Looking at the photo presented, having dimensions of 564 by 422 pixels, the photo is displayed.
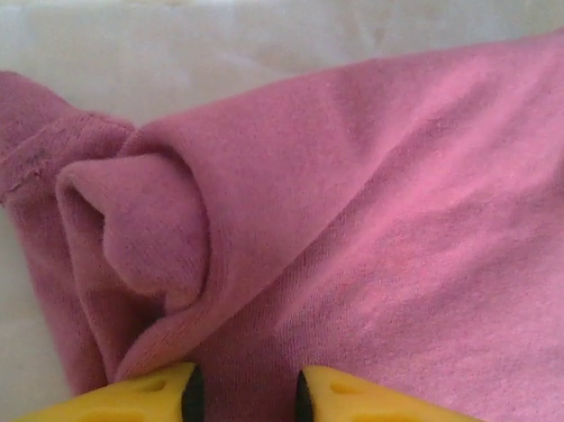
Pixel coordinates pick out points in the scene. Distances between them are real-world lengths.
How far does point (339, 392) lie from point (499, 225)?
0.280ft

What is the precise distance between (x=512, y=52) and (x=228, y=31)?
0.300ft

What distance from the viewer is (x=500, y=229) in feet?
0.455

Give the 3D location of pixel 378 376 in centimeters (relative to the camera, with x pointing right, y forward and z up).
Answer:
(2.5, 11.6, -4.3)

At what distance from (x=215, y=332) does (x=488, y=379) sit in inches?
3.41

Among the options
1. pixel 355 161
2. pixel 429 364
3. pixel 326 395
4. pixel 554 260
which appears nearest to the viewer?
pixel 326 395

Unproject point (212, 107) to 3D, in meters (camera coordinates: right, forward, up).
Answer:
(-0.014, 0.086, 0.020)

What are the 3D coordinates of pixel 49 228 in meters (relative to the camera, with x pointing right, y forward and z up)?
(-0.044, 0.080, -0.003)

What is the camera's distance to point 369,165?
0.105m

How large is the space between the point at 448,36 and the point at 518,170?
4.7 cm

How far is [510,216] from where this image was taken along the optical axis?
0.141 m

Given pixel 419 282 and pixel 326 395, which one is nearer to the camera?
pixel 326 395

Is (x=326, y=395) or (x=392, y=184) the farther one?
(x=392, y=184)

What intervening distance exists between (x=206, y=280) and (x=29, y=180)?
0.122ft

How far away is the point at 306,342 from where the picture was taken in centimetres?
10.5

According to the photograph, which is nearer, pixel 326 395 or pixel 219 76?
pixel 326 395

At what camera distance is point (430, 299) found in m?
0.125

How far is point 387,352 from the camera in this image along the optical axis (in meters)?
0.117

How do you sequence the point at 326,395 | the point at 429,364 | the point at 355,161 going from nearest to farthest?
1. the point at 326,395
2. the point at 355,161
3. the point at 429,364

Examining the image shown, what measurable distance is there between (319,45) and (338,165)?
0.039 meters

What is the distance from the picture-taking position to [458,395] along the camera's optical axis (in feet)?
0.418

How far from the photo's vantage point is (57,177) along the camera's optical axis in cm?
7.5

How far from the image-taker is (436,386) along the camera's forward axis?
0.124 m
